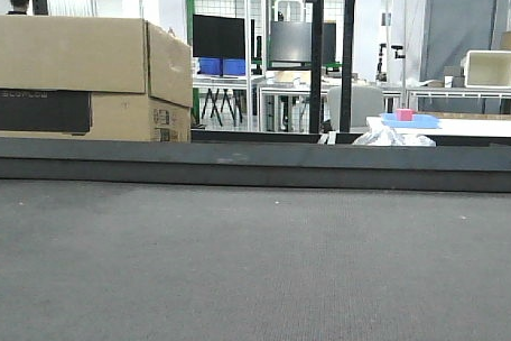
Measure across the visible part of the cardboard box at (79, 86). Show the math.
Real size ≈ 20.7 cm
Edge pixels: (78, 136), (81, 18)
Apparent size = sqrt((81 - 78)^2 + (136 - 18)^2) = 118 px
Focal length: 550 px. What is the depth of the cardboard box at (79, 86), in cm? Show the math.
Distance = focal length * real size / apparent size = 550 * 20.7 / 118 = 96.5 cm
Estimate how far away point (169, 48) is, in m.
1.084
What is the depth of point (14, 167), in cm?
103.2
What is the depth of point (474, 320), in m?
0.513
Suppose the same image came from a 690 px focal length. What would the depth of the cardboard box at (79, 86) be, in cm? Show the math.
Distance = focal length * real size / apparent size = 690 * 20.7 / 118 = 121.0 cm
